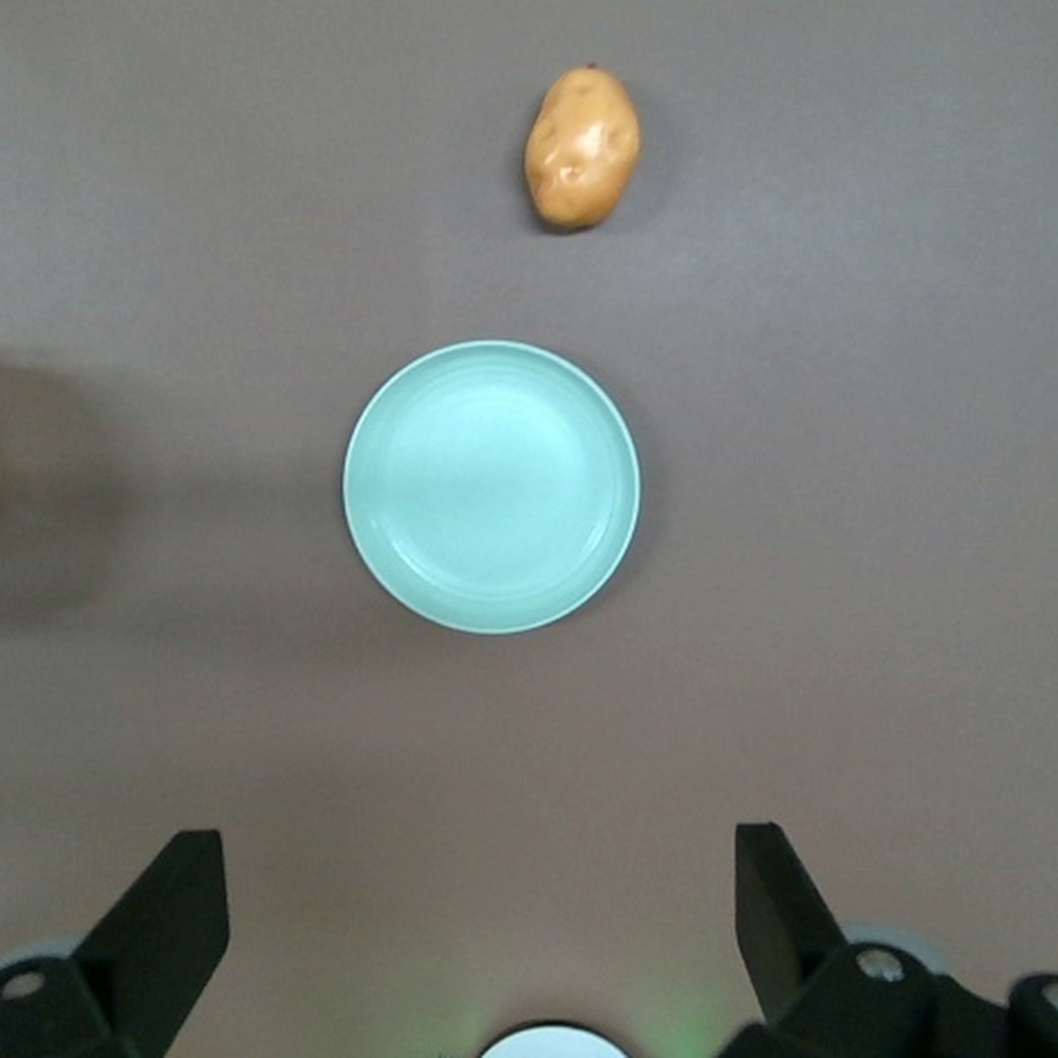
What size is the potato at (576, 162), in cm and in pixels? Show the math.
True span ~ 9.1 cm
Edge pixels: (553, 222), (612, 74)
Span in the image = sqrt((612 - 553)**2 + (222 - 74)**2) = 159 px
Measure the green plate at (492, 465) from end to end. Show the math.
True span ~ 19.7 cm
Edge pixels: (344, 487), (637, 487)
Span in the image = 637 - 344 = 293 px
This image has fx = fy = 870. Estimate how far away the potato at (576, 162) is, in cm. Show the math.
Distance = focal length * true span / span in the image = 870 * 9.1 / 159 = 49.8 cm
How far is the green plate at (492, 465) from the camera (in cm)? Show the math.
Distance = focal length * true span / span in the image = 870 * 19.7 / 293 = 58.5 cm
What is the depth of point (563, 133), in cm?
50.8
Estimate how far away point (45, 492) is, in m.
0.61
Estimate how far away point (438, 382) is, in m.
0.57
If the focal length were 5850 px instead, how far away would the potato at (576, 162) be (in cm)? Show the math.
Distance = focal length * true span / span in the image = 5850 * 9.1 / 159 = 334.8 cm
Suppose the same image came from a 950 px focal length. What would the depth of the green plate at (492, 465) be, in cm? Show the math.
Distance = focal length * true span / span in the image = 950 * 19.7 / 293 = 63.9 cm
